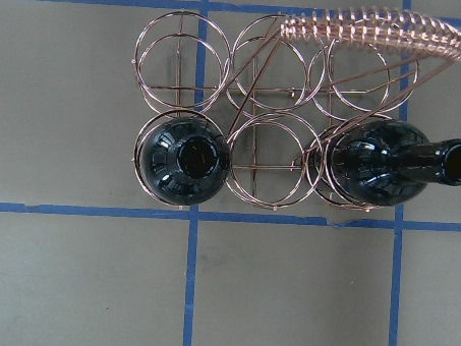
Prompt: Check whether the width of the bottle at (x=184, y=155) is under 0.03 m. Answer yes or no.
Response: No

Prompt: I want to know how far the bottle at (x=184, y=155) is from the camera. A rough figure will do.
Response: About 0.28 m from the camera.

